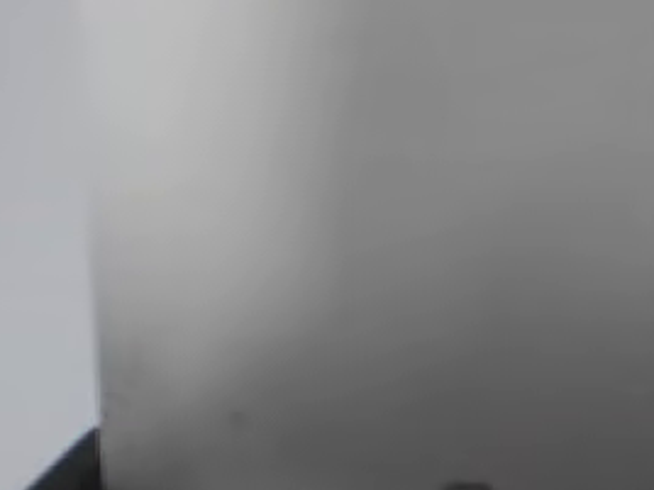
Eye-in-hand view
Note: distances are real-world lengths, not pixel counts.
The distance of the spot at pixel column 350, row 49 from the spot at pixel column 301, row 20 is about 0.5 centimetres.
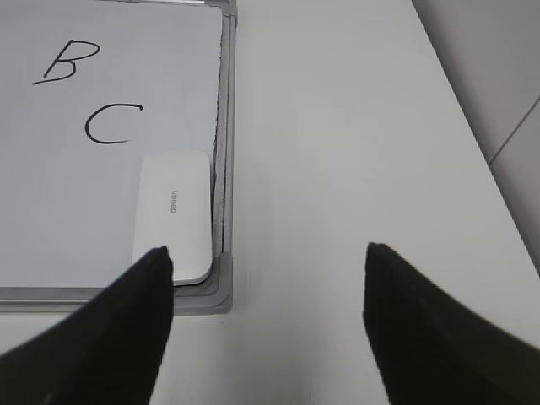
The distance of the spot at pixel column 212, row 278 from the spot at pixel column 508, row 351 is about 26.4 centimetres.
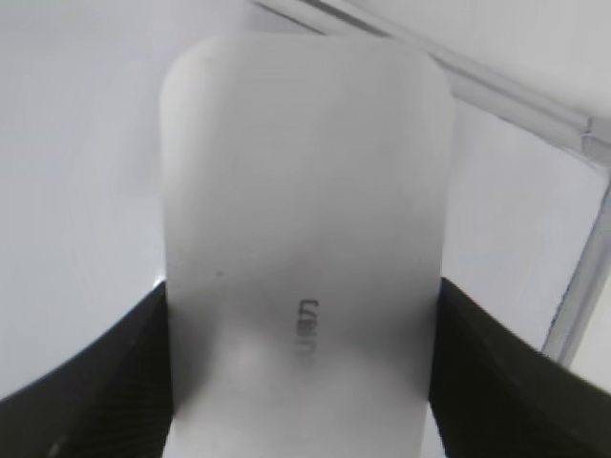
The distance of the spot at pixel column 327, row 240 from the spot at pixel column 147, row 262 is about 13.9 centimetres.
